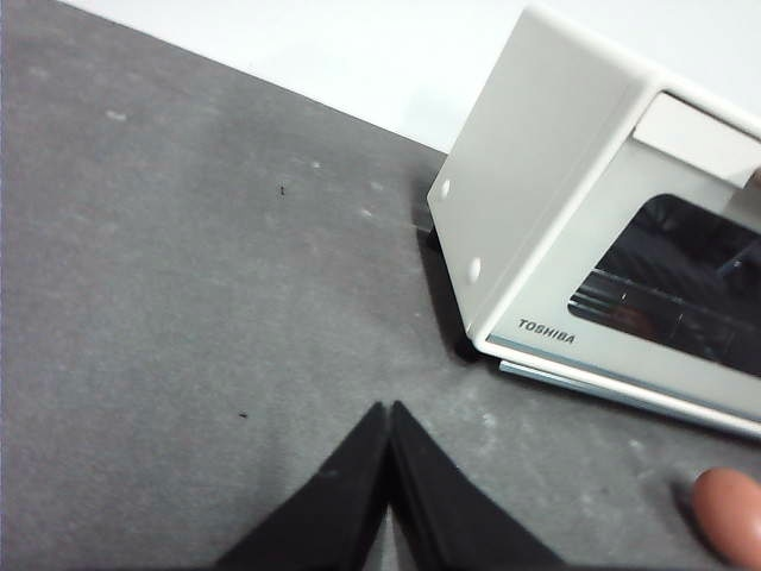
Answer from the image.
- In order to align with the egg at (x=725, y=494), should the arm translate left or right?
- Right.
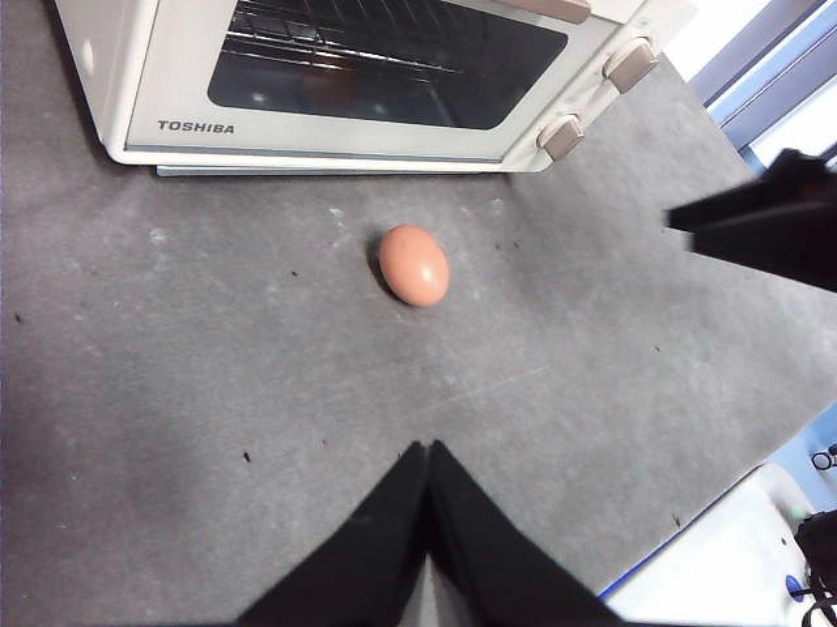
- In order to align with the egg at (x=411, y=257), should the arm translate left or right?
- Left.
